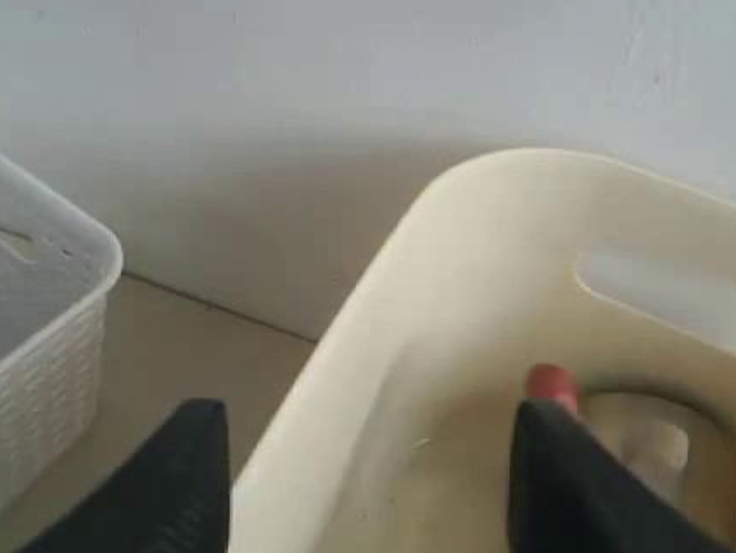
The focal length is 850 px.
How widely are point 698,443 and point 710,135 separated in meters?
0.110

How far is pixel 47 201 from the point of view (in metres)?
0.282

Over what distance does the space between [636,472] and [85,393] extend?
0.190 m

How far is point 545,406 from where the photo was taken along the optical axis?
11.5 centimetres

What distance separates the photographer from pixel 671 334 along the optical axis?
0.930 ft

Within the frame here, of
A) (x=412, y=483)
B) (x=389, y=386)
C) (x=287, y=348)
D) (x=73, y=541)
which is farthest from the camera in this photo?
(x=287, y=348)

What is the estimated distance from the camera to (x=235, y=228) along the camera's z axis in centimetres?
33.3

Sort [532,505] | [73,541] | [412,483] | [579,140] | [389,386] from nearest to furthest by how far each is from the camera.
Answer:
1. [73,541]
2. [532,505]
3. [579,140]
4. [389,386]
5. [412,483]

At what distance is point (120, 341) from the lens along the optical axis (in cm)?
35.6

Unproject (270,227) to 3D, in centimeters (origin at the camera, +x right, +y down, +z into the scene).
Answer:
(-3.8, -1.9, 32.6)

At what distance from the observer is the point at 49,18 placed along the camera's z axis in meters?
0.286

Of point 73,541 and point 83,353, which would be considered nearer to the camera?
point 73,541

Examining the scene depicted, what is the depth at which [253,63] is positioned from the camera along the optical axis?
272mm

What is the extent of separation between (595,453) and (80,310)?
192 millimetres

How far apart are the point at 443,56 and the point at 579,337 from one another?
0.111m

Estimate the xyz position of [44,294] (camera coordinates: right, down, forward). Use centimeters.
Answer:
(-11.7, 0.6, 31.1)

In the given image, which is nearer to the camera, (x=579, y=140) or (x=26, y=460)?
(x=579, y=140)

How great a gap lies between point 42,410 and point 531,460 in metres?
0.215

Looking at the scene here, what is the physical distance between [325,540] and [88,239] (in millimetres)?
127

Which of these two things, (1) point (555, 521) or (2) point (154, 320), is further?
(2) point (154, 320)

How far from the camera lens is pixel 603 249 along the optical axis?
27.5 centimetres

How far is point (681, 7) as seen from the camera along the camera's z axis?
21.4 cm

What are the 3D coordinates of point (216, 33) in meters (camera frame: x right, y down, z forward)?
(-0.048, -0.078, 0.269)
